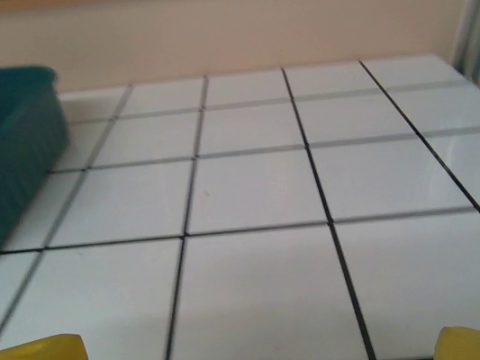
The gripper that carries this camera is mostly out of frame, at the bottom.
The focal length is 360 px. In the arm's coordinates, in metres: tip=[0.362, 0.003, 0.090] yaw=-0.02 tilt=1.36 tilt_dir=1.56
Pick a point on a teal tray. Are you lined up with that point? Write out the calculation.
Teal tray: at (11, 103)
Going straight down, the gripper lands: below the picture
Error right in the picture: about -0.248 m
Error up in the picture: about 0.306 m
Picture right, in the arm's axes = (cos(yaw), sin(yaw)) = (cos(-0.02), sin(-0.02)) = (1.000, -0.020)
Picture up, in the arm's axes = (-sin(yaw), cos(yaw)) = (0.020, 1.000)
Move = error right * picture right + error up * picture up = -0.248 * (1.000, -0.020) + 0.306 * (0.020, 1.000) = (-0.242, 0.311) m
Target = tip + move = (0.362, 0.003) + (-0.242, 0.311) = (0.120, 0.314) m
Distance to move = sqrt((-0.242)^2 + 0.311^2) = 0.394 m
Lined up (within 0.02 m)? 0.394 >= 0.02, so no
